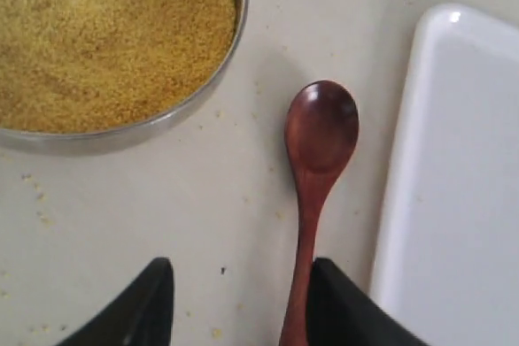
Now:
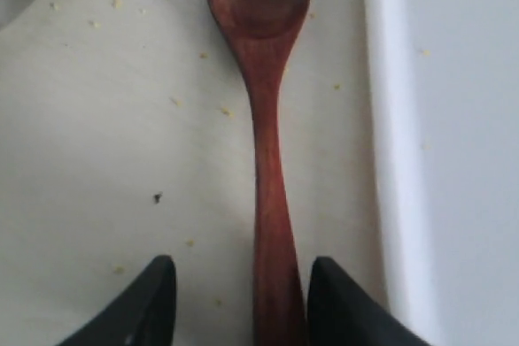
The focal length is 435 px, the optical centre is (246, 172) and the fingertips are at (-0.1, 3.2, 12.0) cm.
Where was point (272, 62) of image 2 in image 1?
[319, 191]
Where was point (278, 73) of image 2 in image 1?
[322, 200]
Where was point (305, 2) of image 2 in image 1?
[350, 152]
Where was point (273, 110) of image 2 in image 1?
[314, 228]
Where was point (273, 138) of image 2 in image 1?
[310, 249]
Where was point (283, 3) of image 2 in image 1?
[335, 150]
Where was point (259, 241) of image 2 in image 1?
[288, 325]
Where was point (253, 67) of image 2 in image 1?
[306, 193]
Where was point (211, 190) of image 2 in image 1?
[259, 271]
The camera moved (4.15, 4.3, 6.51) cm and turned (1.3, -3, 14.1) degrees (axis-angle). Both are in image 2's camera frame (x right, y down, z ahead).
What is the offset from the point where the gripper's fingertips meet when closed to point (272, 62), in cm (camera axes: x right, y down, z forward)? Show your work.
Same point in image 1: (319, 191)
Lens distortion: small
Corrected for the turn = (319, 191) rotated by (-1.3, 3, -14.1) degrees = (346, 180)
Parallax in y = 180 - 62 = 118 px
Pixels from centre = 180 - 172 = 8 px
Depth = (focal length * move down - pixels from centre * move ahead) / parallax = (435 * 4.3 - 8 * 6.51) / 118 = (1870.5 - 52.08) / 118 = 1818.42 / 118 = 15.4 cm
Right of the camera = (x - centre x) * depth / focal length = (272 - 246) * 15.4 / 435 = 0.9 cm
Down from the camera = (y - centre y) * depth / focal length = (62 - 172) * 15.4 / 435 = -3.9 cm
Offset = (right, down, depth) - fingertips = (0.9, -3.9, 15.4) - (-0.1, 3.2, 12.0) = (1.0, -7.1, 3.4) cm
Is that point where the fingertips would close? no
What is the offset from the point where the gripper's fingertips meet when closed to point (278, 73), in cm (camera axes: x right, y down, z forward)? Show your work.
Same point in image 1: (322, 200)
Lens distortion: small
Corrected for the turn = (322, 200) rotated by (-1.3, 3, -14.1) degrees = (351, 188)
Parallax in y = 188 - 73 = 115 px
Pixels from centre = 188 - 172 = 16 px
Depth = (focal length * move down - pixels from centre * move ahead) / parallax = (435 * 4.3 - 16 * 6.51) / 115 = (1870.5 - 104.16) / 115 = 1766.34 / 115 = 15.4 cm
Right of the camera = (x - centre x) * depth / focal length = (278 - 246) * 15.4 / 435 = 1.1 cm
Down from the camera = (y - centre y) * depth / focal length = (73 - 172) * 15.4 / 435 = -3.5 cm
Offset = (right, down, depth) - fingertips = (1.1, -3.5, 15.4) - (-0.1, 3.2, 12.0) = (1.2, -6.7, 3.4) cm
Is that point where the fingertips would close? no
